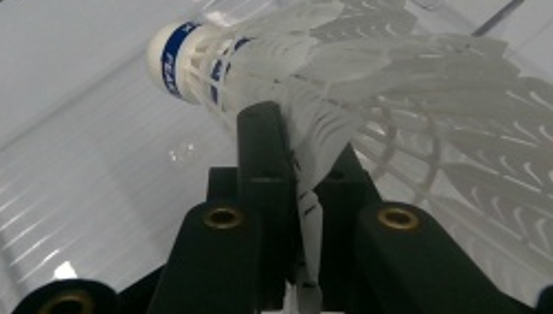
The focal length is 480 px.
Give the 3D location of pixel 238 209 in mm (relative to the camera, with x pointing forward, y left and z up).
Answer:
(76, 6, -8)

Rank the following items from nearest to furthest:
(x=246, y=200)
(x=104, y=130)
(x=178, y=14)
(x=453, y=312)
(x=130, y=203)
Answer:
(x=453, y=312)
(x=246, y=200)
(x=130, y=203)
(x=104, y=130)
(x=178, y=14)

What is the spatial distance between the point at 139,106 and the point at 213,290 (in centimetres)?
21.7

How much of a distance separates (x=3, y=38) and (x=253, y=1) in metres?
0.167

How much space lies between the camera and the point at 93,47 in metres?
0.284

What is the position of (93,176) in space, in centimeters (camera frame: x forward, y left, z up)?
(24.4, 9.6, -1.0)

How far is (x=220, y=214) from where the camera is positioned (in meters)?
0.075

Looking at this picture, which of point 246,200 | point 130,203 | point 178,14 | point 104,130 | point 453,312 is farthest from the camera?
point 178,14

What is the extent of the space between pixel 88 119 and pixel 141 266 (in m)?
0.092

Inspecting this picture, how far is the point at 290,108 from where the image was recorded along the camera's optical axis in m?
0.113

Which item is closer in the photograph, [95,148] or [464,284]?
[464,284]

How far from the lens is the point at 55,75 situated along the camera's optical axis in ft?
0.911

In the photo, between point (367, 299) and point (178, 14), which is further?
point (178, 14)

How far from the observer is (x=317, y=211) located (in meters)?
0.082

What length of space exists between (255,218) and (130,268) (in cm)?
16.6

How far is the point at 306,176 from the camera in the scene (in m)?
0.090

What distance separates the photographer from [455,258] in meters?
0.066

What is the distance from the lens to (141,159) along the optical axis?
0.804 ft

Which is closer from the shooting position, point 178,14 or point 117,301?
point 117,301

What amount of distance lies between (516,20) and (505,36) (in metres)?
0.012

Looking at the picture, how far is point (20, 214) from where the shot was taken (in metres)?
0.240

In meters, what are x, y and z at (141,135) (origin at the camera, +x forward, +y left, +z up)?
(0.252, 0.072, 0.012)

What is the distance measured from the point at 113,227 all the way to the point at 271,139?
0.529 ft
